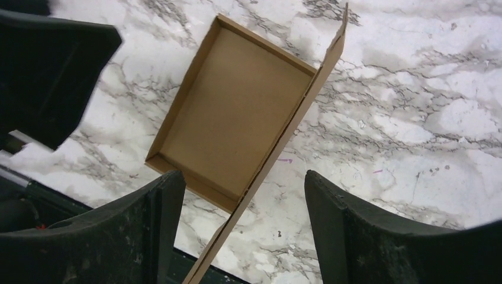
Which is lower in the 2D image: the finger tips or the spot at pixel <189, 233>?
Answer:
In the 2D image, the spot at pixel <189, 233> appears lower than the finger tips.
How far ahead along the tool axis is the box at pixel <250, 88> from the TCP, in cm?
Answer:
17.8 cm more.
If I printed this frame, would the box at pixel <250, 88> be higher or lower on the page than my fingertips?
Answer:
In the frame, the box at pixel <250, 88> appears higher than the fingertips.
